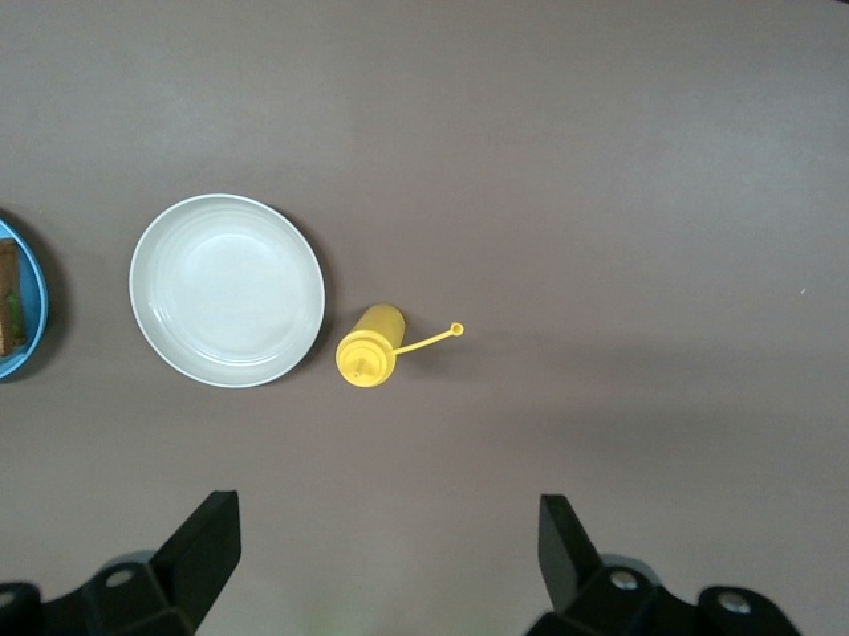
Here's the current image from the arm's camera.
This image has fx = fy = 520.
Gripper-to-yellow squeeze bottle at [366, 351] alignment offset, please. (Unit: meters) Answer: left by 0.034, up by 0.008
